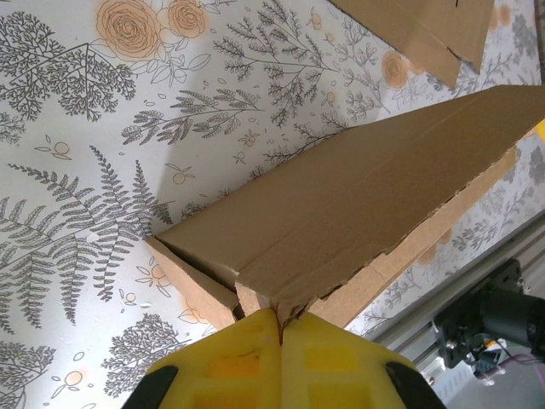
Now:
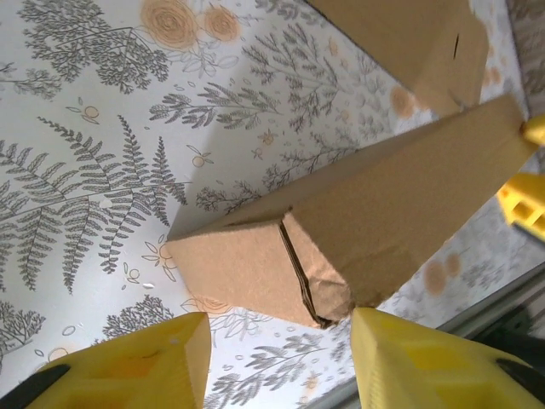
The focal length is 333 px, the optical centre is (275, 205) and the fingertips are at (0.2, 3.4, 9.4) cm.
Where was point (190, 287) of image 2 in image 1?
[185, 299]
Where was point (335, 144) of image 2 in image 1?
[322, 131]
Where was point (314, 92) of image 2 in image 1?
[297, 78]
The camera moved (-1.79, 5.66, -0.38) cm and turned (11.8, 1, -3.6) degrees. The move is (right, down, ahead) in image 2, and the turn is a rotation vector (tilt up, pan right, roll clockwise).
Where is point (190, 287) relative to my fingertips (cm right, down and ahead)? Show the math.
In image 1: (185, 299)
Lens distortion: small
With the camera's turn undone = (185, 299) rotated by (-11.8, -1, 3.6) degrees = (162, 373)
Parallax in y = 373 - 287 = 86 px
Pixels from centre = 373 - 205 = 168 px
Depth = (focal length * move down - pixels from centre * move ahead) / parallax = (333 * 5.66 - 168 * (-0.38)) / 86 = (1884.78 - (-63.84)) / 86 = 1948.62 / 86 = 22.7 cm
Right of the camera = (x - centre x) * depth / focal length = (190 - 275) * 22.7 / 333 = -5.8 cm
Down from the camera = (y - centre y) * depth / focal length = (287 - 205) * 22.7 / 333 = 5.6 cm
From the fingertips = (right, down, depth) - fingertips = (-5.8, 5.6, 22.7) - (0.2, 3.4, 9.4) = (-6.0, 2.2, 13.3) cm
Between the fingers? no
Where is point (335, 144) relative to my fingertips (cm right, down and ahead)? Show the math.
In image 1: (322, 131)
Lens distortion: small
With the camera's turn undone = (322, 131) rotated by (-11.8, -1, 3.6) degrees = (317, 204)
Parallax in y = 204 - 144 = 60 px
Pixels from centre = 204 - 205 = -1 px
Depth = (focal length * move down - pixels from centre * move ahead) / parallax = (333 * 5.66 - (-1) * (-0.38)) / 60 = (1884.78 - 0.38) / 60 = 1884.4 / 60 = 31.4 cm
Right of the camera = (x - centre x) * depth / focal length = (335 - 275) * 31.4 / 333 = 5.7 cm
Down from the camera = (y - centre y) * depth / focal length = (144 - 205) * 31.4 / 333 = -5.8 cm
From the fingertips = (right, down, depth) - fingertips = (5.7, -5.8, 31.4) - (0.2, 3.4, 9.4) = (5.5, -9.2, 22.0) cm
Between the fingers? no
